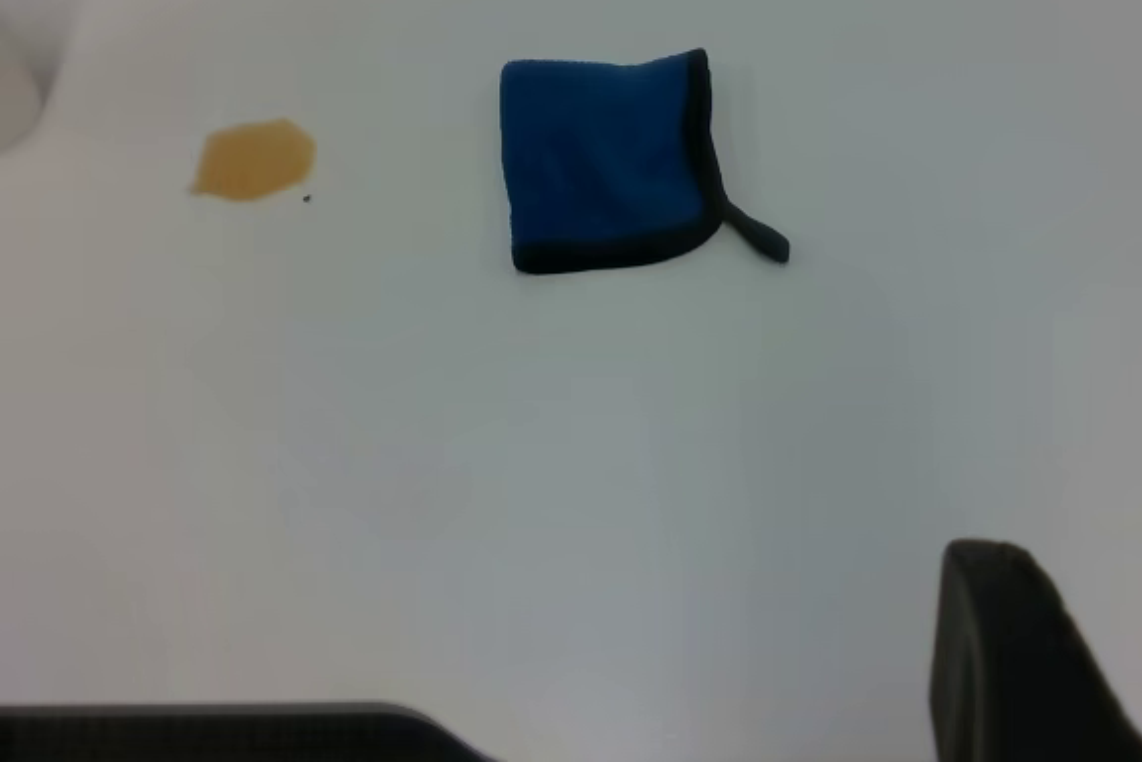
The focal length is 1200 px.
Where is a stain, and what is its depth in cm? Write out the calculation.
Position in the image: (252, 161)
Opposite edges: (201, 159), (312, 159)
Size in the image = 312 - 201 = 111 px
True size ~ 5.6 cm
Depth = focal length * true size / size in the image = 1200 * 5.6 / 111 = 60.5 cm
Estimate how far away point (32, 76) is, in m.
0.646
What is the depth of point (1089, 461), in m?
0.498
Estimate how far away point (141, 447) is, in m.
0.527
